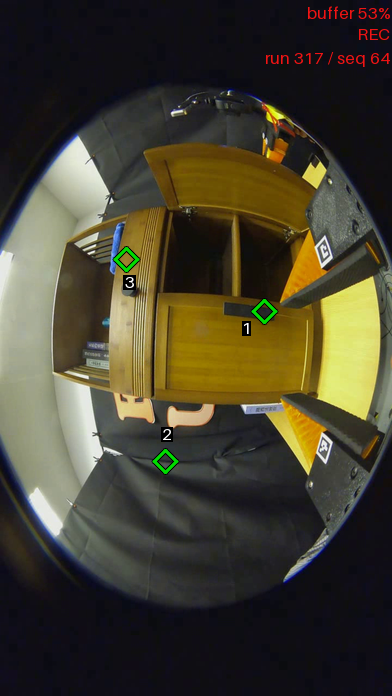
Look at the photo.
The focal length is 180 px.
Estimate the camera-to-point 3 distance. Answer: 416 mm
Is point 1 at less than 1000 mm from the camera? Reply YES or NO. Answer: YES
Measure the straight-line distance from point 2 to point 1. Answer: 1154 mm
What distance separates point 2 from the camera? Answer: 1005 mm
